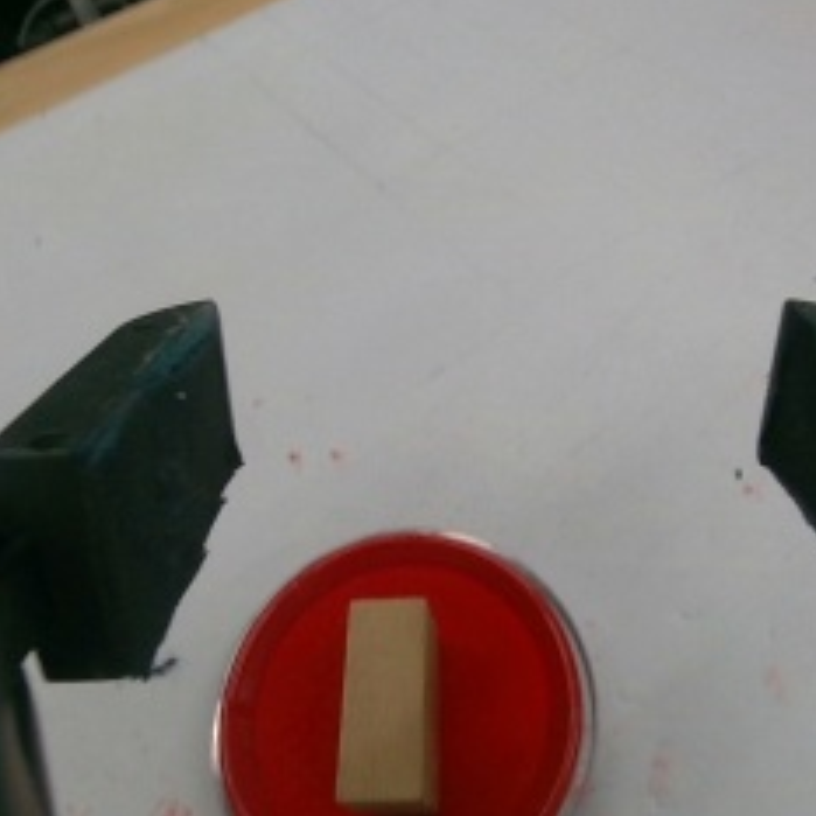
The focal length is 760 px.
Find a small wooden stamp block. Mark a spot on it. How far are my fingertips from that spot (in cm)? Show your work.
Where the fingertips would meet: pixel (492, 367), depth ≈ 10.8 cm
Small wooden stamp block: pixel (386, 705), depth ≈ 13.5 cm
Ahead = object depth - fingertip depth = 13.5 - 10.8 = 2.7 cm
Right of the fingertips ≈ -1.8 cm
Down from the fingertips ≈ 5.9 cm
Distance = sqrt(ahead^2 + right^2 + down^2) = sqrt(2.7^2 + (-1.8)^2 + 5.9^2) = 6.7 cm
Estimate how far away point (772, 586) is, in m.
0.178
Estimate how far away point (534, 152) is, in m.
0.278
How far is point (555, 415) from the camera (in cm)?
21.1
